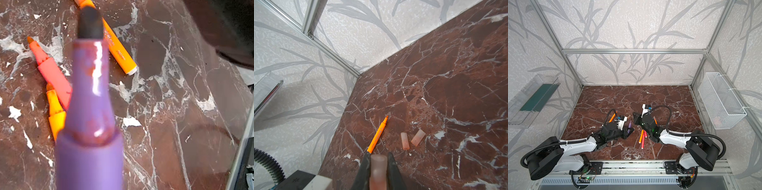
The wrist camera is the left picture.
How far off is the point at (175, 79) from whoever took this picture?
38.0 centimetres
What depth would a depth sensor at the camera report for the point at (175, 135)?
33.3 centimetres
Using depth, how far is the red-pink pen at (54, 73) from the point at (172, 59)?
23.3 centimetres
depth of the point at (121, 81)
29.0 centimetres
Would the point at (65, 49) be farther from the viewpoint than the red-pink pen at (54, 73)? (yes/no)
yes
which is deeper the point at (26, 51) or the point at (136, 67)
the point at (136, 67)
